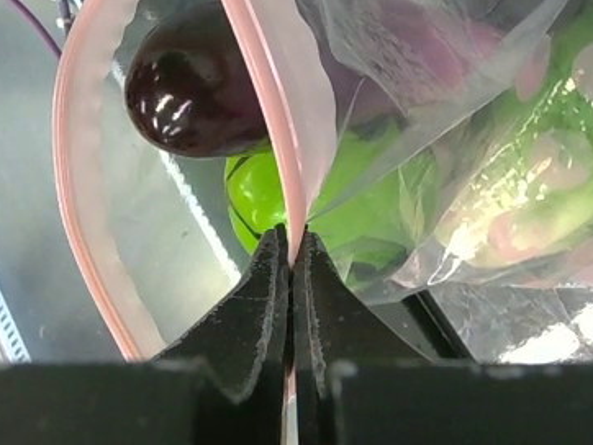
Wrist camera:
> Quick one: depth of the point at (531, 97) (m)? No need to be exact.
0.24 m.
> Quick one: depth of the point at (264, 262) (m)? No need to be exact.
0.12 m.
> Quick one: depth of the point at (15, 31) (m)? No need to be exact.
0.66 m.
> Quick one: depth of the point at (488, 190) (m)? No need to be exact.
0.26 m.
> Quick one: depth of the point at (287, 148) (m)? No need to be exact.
0.13 m.
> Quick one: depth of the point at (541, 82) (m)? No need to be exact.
0.24 m.
